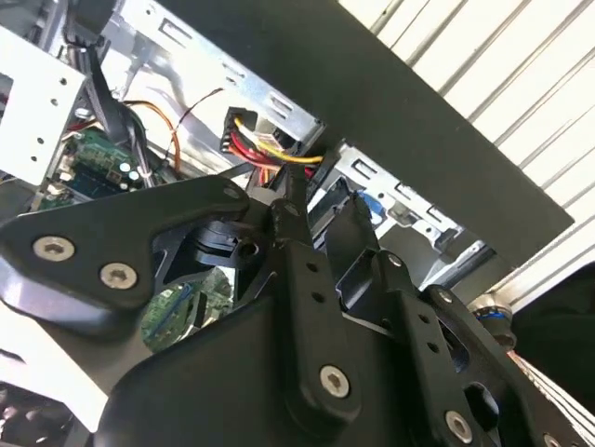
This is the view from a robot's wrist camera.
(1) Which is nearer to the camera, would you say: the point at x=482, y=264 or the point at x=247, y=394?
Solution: the point at x=247, y=394
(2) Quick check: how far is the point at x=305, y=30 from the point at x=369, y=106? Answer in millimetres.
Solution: 37 millimetres
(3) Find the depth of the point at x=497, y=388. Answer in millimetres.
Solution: 89 millimetres
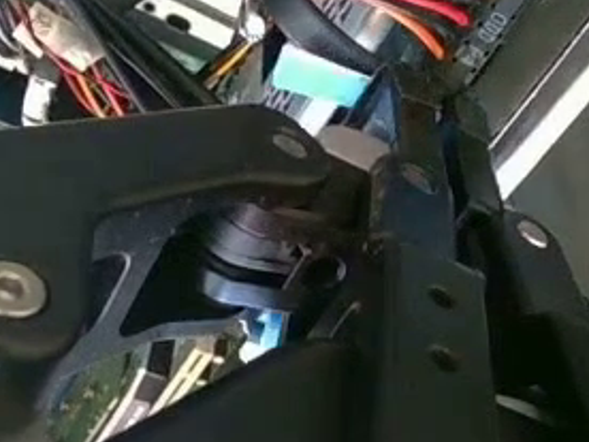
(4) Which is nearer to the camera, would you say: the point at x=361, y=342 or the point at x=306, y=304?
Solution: the point at x=361, y=342
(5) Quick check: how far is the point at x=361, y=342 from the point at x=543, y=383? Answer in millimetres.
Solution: 25 millimetres
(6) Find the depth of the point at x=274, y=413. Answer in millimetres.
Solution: 76 millimetres
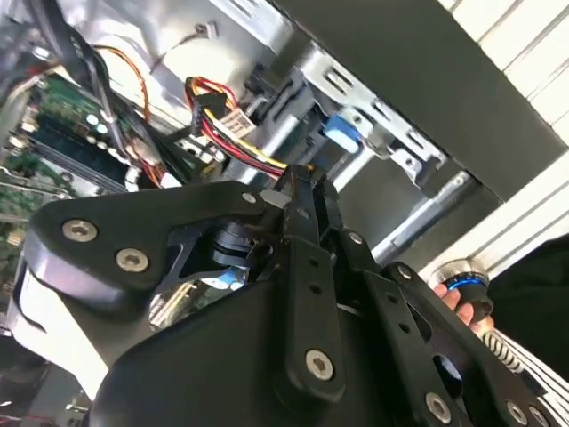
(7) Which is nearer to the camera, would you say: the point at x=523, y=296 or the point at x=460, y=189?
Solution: the point at x=460, y=189
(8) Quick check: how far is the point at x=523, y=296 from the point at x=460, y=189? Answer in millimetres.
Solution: 696 millimetres
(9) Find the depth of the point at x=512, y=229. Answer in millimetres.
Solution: 416 millimetres
